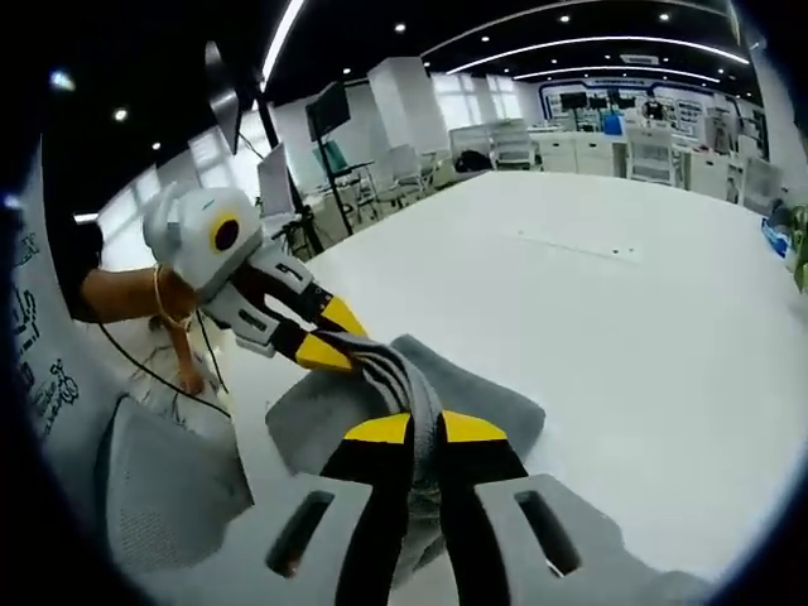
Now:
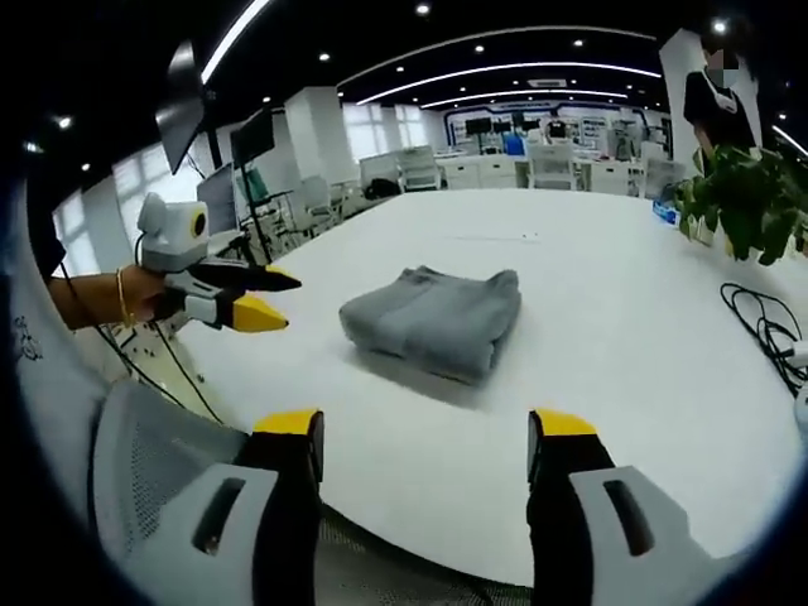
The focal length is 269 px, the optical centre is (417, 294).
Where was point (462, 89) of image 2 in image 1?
[553, 61]
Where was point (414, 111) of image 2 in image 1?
[507, 82]
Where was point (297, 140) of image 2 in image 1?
[384, 110]
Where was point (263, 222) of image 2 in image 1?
[344, 192]
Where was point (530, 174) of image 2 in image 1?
[628, 158]
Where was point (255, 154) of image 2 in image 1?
[332, 127]
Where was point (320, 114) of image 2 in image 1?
[405, 84]
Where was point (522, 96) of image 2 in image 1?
[615, 72]
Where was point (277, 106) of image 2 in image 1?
[359, 77]
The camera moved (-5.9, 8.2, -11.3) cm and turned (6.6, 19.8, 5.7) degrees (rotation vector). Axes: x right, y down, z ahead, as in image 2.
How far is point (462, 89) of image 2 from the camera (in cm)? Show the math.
Match in image 1: (553, 61)
Lens distortion: too large to triangulate
Estimated depth ≈ 511.5 cm
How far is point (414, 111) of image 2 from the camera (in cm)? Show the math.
Match in image 1: (507, 82)
Lens distortion: too large to triangulate
Estimated depth ≈ 573.9 cm
